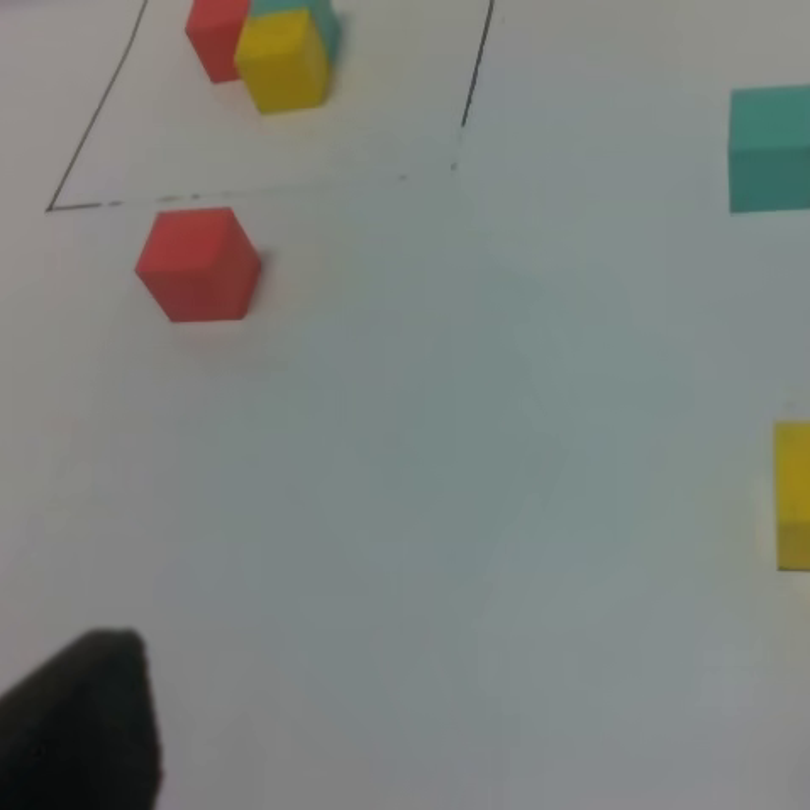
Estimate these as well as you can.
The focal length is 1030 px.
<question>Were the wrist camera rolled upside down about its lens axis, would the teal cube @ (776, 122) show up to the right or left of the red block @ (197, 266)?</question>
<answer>Left.</answer>
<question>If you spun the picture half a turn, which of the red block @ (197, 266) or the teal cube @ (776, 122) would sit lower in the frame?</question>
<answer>The teal cube.</answer>
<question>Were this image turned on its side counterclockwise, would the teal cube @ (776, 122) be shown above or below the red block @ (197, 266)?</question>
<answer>Above.</answer>
